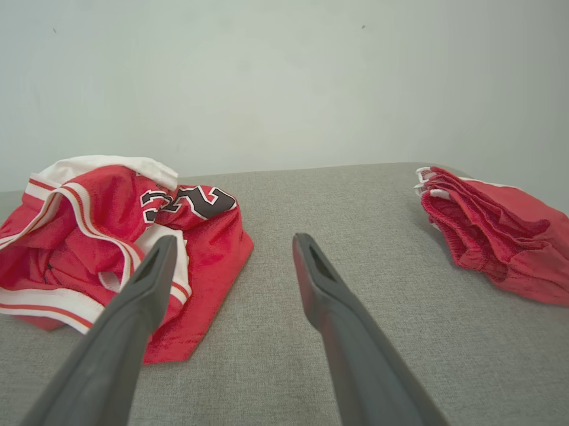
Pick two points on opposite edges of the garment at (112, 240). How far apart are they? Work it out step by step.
Actual size ≈ 14.7 cm
Edges: (75, 328), (148, 158)
Size in the image = √((148 − 75)² + (328 − 158)²) = 185 px
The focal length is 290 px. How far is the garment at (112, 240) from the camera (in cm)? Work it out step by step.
Depth = focal length × actual size / size in the image = 290 × 14.7 / 185 = 23.0 cm
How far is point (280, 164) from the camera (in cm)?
66.2
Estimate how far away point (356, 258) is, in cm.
26.8
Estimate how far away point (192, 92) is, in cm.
58.8
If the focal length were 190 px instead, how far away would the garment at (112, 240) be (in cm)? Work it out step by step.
Depth = focal length × actual size / size in the image = 190 × 14.7 / 185 = 15.1 cm
